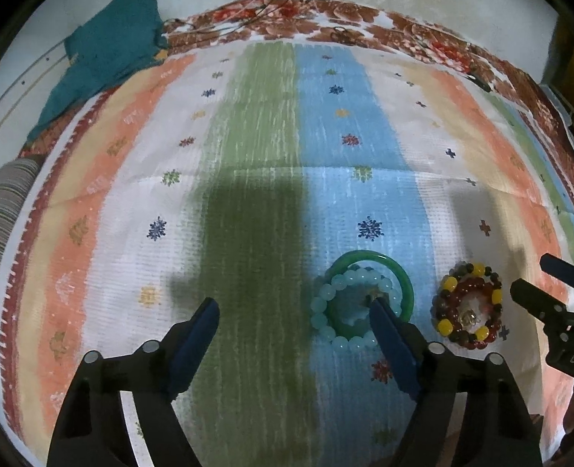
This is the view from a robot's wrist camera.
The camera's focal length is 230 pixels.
The additional distance from the camera to the striped cloth @ column 252, row 143, beyond the spot at column 284, row 275, is 2.5 inches.
The additional distance from the camera to the spot at column 267, row 192, beyond the spot at column 281, row 412, is 3.2 inches.
The additional distance from the camera to the spot at column 210, row 146, beyond the spot at column 308, row 206, is 1.3 inches.
The additional distance from the camera to the spot at column 206, row 170, beyond the spot at column 403, row 376, is 5.8 inches.
The spot at column 403, row 376 lies at a distance from the striped cloth @ column 252, row 143 of about 9.4 inches.
